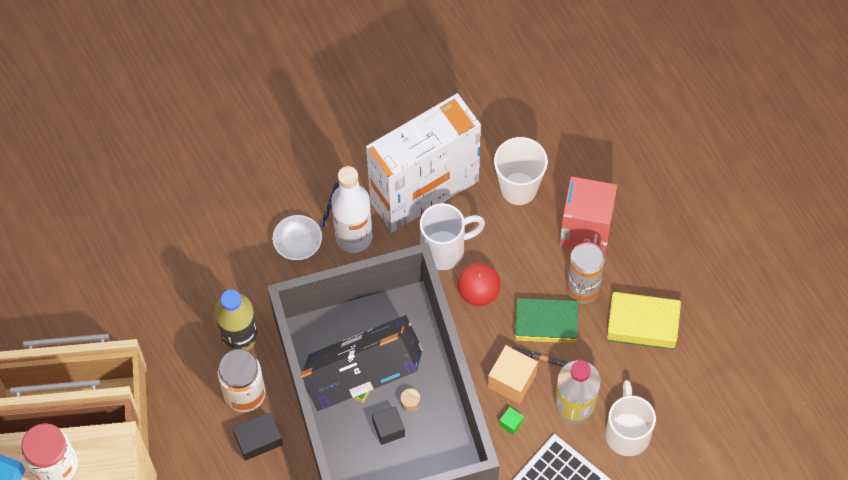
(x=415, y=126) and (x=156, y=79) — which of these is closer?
(x=415, y=126)

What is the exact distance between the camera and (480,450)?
331.6 centimetres

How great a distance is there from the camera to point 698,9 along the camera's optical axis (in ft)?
12.091

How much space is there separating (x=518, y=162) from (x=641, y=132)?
0.725 ft

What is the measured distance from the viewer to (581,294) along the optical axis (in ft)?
11.258

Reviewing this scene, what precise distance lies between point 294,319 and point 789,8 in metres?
1.004

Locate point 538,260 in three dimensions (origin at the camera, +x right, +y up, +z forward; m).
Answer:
(0.185, -0.033, 3.503)

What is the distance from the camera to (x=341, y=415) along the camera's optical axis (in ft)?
11.144

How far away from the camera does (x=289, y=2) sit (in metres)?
3.699

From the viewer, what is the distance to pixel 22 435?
312.9cm

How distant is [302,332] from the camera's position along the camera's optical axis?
345.3 cm

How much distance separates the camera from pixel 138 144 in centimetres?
359.3

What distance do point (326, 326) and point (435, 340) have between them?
17.6 centimetres

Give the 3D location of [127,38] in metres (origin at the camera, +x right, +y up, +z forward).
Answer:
(-0.503, 0.342, 3.674)

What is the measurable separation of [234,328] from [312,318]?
0.163 metres

